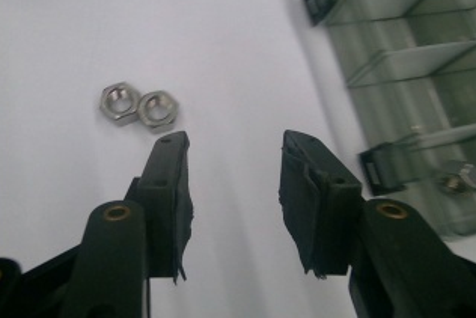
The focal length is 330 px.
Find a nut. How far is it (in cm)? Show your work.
Pixel: (157, 109)
Opposite edges: (143, 96), (172, 126)
Apparent size = √((172 − 143)² + (126 − 96)²) = 42 px
True size ≈ 2.4 cm
Distance = focal length × true size ÷ apparent size = 330 × 2.4 ÷ 42 = 18.9 cm
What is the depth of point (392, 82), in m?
0.174
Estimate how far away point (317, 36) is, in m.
0.225
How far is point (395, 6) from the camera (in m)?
0.222
